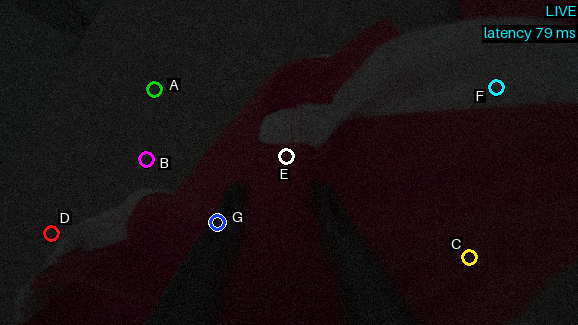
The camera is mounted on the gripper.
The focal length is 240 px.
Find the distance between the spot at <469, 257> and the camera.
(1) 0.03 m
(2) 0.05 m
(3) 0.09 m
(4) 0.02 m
3
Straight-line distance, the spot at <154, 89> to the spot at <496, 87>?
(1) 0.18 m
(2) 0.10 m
1
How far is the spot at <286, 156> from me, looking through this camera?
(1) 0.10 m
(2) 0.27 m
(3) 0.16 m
1
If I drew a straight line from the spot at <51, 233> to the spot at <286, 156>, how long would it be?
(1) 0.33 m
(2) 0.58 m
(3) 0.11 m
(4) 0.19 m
4
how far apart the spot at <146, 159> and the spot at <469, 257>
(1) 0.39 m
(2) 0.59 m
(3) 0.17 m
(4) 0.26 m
3
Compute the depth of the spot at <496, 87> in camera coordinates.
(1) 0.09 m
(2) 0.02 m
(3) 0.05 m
1
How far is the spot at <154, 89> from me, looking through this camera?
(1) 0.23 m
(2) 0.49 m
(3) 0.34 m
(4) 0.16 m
4
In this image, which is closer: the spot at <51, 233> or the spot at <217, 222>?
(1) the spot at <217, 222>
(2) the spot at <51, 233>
1
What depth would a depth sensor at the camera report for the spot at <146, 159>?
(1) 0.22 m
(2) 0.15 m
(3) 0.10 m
2
